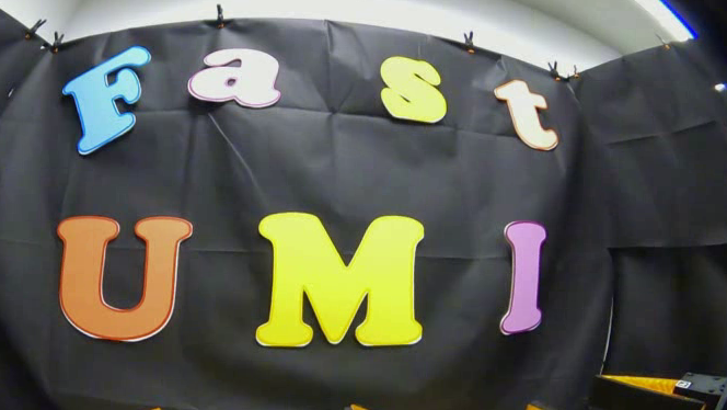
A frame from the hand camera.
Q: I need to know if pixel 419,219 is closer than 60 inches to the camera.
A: Yes
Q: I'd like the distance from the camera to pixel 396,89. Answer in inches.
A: 31.4 inches
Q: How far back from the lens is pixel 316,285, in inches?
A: 25.0 inches
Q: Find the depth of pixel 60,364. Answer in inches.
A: 16.9 inches
